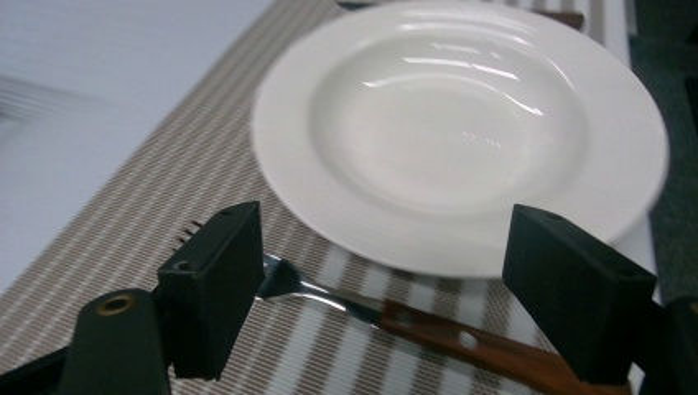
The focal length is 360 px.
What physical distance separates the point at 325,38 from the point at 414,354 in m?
0.198

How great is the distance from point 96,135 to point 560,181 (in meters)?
0.293

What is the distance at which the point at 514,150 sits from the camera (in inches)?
8.26

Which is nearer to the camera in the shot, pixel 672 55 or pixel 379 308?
pixel 379 308

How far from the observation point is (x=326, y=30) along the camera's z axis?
242mm

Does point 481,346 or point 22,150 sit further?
point 22,150

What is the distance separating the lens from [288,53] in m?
0.229

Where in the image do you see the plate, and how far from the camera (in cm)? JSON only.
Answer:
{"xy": [460, 124], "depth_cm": 22.4}

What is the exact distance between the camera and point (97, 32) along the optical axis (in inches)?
12.96

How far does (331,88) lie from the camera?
8.97 inches

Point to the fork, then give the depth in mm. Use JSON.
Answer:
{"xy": [428, 323], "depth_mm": 154}

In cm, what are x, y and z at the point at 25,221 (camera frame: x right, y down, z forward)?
(-19.1, 1.4, 21.0)

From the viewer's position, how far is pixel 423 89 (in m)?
0.243

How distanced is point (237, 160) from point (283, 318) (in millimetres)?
106

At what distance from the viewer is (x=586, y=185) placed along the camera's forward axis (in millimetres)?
165

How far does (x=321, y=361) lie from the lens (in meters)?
0.156

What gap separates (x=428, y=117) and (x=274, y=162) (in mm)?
108

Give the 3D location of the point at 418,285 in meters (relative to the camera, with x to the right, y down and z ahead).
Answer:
(0.034, 0.043, 0.173)

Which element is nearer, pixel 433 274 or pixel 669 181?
pixel 433 274
